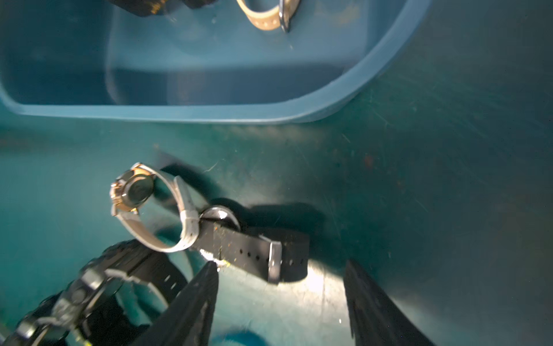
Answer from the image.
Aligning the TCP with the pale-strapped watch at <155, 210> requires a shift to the left.
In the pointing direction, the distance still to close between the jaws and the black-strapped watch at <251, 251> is 1.6 cm.
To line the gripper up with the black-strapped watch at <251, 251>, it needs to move 1.4 cm left.
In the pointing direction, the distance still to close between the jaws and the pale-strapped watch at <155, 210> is 6.8 cm.
